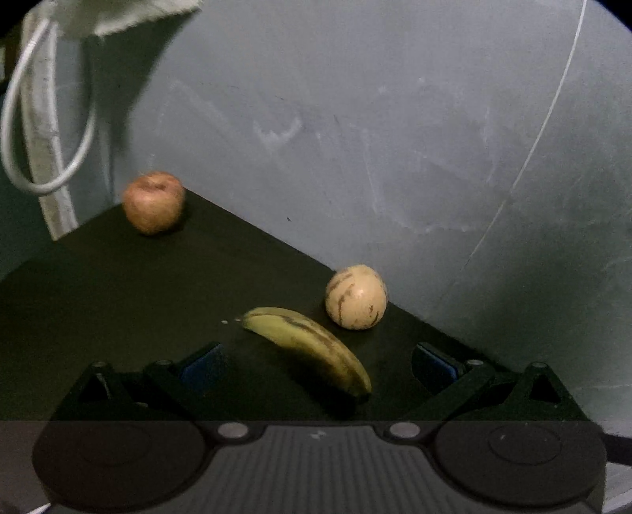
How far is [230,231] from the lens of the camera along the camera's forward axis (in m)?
0.304

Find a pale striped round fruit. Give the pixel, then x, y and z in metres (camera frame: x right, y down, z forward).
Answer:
[356, 297], at (0.027, 0.018, 0.221)

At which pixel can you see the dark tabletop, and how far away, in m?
[119, 301], 0.206 m

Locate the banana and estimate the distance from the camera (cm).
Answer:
[312,348], 19.5 cm

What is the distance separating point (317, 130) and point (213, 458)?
242 mm

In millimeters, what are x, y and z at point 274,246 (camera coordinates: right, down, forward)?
(-48, -28, 302)

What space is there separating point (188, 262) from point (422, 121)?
23.5cm

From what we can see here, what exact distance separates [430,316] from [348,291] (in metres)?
0.105

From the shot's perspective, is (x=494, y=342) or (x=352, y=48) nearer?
(x=352, y=48)

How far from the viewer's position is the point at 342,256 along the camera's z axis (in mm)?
289

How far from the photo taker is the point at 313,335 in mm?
199

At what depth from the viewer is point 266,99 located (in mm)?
231

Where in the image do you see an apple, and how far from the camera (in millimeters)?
[153,203], 238 millimeters

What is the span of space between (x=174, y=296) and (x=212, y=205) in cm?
14.7

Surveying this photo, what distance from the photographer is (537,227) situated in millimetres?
180

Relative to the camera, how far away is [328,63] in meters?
0.190

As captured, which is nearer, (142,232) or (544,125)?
(544,125)

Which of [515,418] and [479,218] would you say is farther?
[479,218]

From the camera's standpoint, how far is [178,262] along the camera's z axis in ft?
0.831

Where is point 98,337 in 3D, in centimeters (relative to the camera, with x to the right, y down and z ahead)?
(-17.4, 5.0, 17.7)

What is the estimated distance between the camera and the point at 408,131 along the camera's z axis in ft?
0.641
